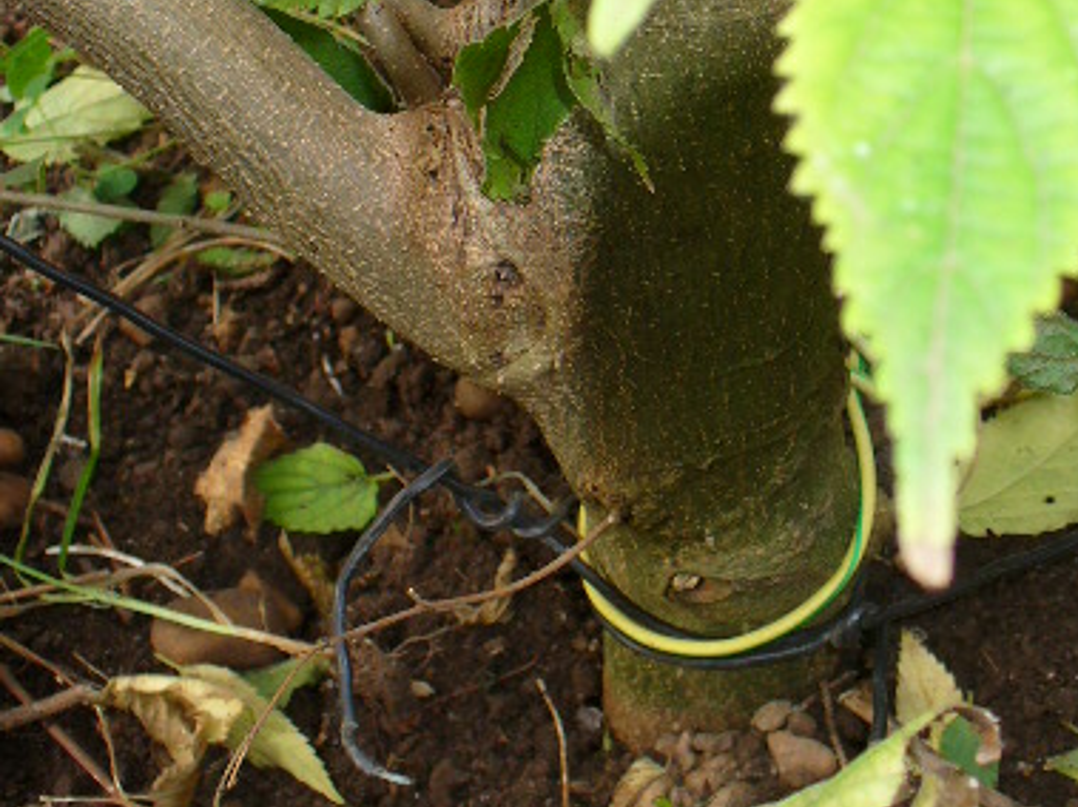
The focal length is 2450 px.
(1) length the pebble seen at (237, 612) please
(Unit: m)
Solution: 0.044 m.
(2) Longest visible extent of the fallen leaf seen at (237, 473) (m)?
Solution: 0.042 m.
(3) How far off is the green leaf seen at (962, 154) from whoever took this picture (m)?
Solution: 0.394 m.
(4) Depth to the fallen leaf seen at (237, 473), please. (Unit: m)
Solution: 0.740 m.
